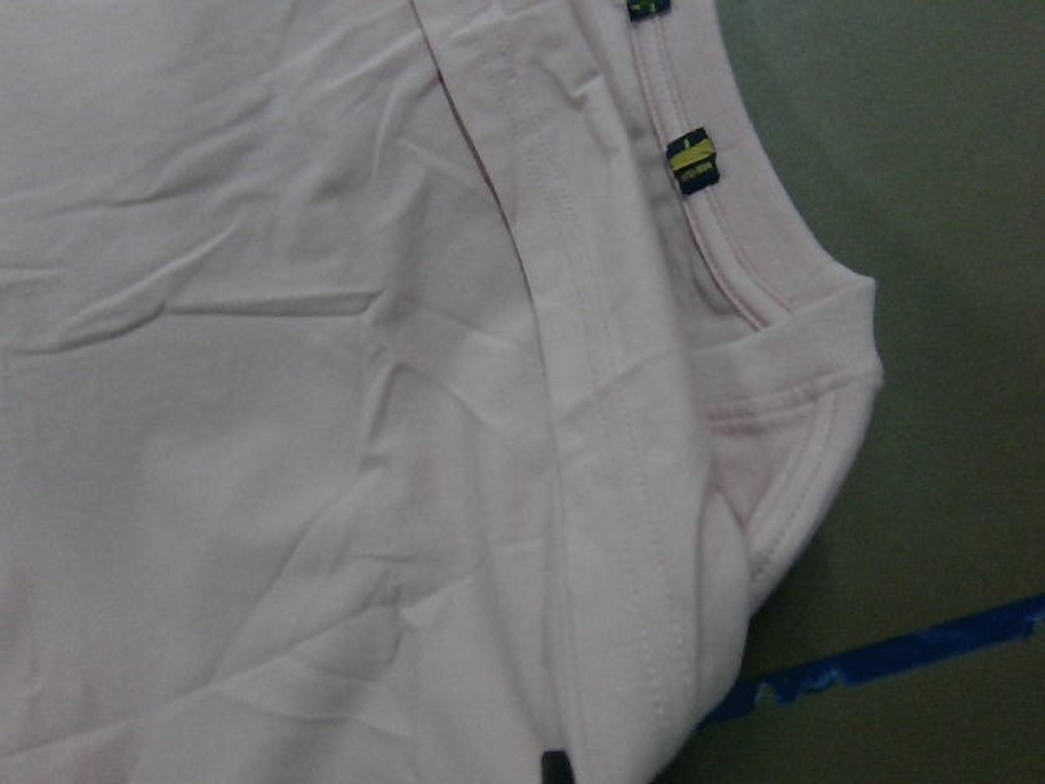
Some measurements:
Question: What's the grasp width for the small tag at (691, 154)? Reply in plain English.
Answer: roughly 13 millimetres

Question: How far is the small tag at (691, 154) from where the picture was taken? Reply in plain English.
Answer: Maybe 211 millimetres.

